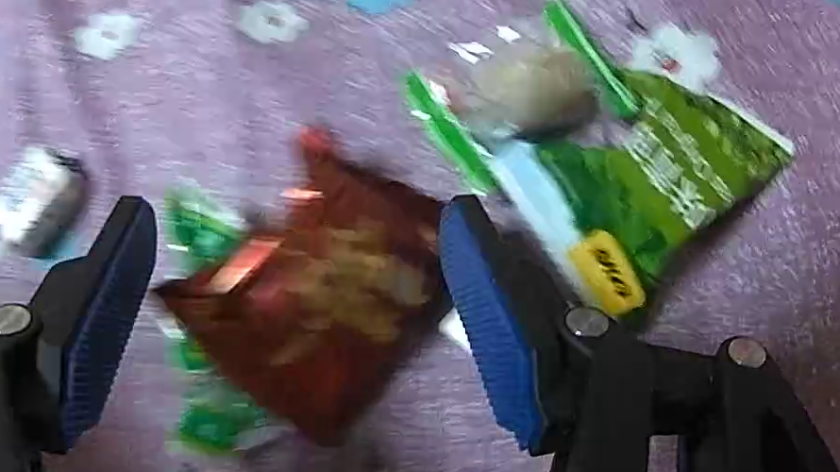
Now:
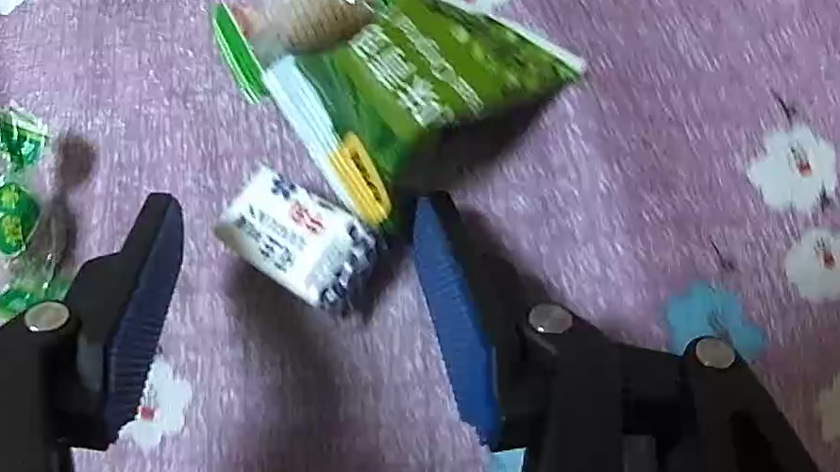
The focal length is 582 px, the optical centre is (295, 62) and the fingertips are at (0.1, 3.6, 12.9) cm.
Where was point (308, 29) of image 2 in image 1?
[544, 113]
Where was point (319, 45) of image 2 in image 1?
[549, 130]
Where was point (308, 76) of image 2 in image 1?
[550, 168]
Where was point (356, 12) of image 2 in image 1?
[584, 92]
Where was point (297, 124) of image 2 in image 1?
[531, 216]
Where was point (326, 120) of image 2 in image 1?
[565, 213]
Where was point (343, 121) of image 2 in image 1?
[595, 218]
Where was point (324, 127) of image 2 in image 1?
[562, 220]
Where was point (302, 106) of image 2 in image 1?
[537, 197]
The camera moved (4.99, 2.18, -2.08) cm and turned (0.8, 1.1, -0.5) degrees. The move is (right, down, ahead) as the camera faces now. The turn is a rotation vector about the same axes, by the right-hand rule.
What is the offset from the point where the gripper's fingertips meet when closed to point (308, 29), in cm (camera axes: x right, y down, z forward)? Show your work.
Same point in image 1: (544, 113)
Lens distortion: noticeable, but triangulation still works here
With the camera's turn undone = (544, 113) rotated by (-0.8, -1.1, 0.5) degrees = (531, 123)
Disparity in x = 531 - 308 = 223 px
Pixels from centre = 531 - 295 = 236 px
Depth = (focal length * move right - pixels from centre * move ahead) / disparity = (582 * 4.99 - 236 * (-2.08)) / 223 = (2904.18 - (-490.88)) / 223 = 3395.06 / 223 = 15.2 cm
Right of the camera = (x - centre x) * depth / focal length = (308 - 295) * 15.2 / 582 = 0.3 cm
Down from the camera = (y - centre y) * depth / focal length = (29 - 62) * 15.2 / 582 = -0.9 cm
From the fingertips = (right, down, depth) - fingertips = (0.3, -0.9, 15.2) - (0.1, 3.6, 12.9) = (0.2, -4.5, 2.3) cm
Would closing now pinch that exact spot? no
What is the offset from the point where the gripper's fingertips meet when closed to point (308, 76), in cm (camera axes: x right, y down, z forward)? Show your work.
Same point in image 1: (550, 168)
Lens distortion: too large to triangulate
Depth ~ 13.8 cm
Right of the camera = (x - centre x) * depth / focal length = (308 - 295) * 13.8 / 582 = 0.3 cm
Down from the camera = (y - centre y) * depth / focal length = (76 - 62) * 13.8 / 582 = 0.3 cm
From the fingertips = (right, down, depth) - fingertips = (0.3, 0.3, 13.8) - (0.1, 3.6, 12.9) = (0.2, -3.3, 0.9) cm
Would closing now pinch that exact spot? no
